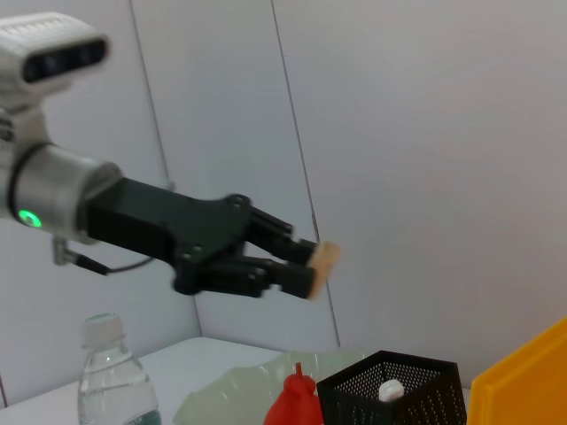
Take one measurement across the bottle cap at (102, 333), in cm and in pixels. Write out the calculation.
Physical size ~ 2.3 cm
Edges: (98, 315), (105, 344)
Size in the image = sqrt((105 - 98)**2 + (344 - 315)**2) = 30 px
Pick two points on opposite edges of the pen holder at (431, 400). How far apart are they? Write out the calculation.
Physical size ~ 10.1 cm
Edges: (317, 388), (461, 388)
Size in the image = 461 - 317 = 144 px
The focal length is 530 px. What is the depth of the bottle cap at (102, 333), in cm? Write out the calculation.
Distance = focal length * physical size / size in the image = 530 * 2.3 / 30 = 40.6 cm
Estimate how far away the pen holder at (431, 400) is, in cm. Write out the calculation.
Distance = focal length * physical size / size in the image = 530 * 10.1 / 144 = 37.2 cm
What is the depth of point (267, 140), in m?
0.761
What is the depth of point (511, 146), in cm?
49.6
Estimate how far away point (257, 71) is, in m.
0.749
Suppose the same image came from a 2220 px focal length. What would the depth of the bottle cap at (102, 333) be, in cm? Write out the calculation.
Distance = focal length * physical size / size in the image = 2220 * 2.3 / 30 = 170.2 cm
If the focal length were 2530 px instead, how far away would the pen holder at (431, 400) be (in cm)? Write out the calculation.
Distance = focal length * physical size / size in the image = 2530 * 10.1 / 144 = 177.5 cm
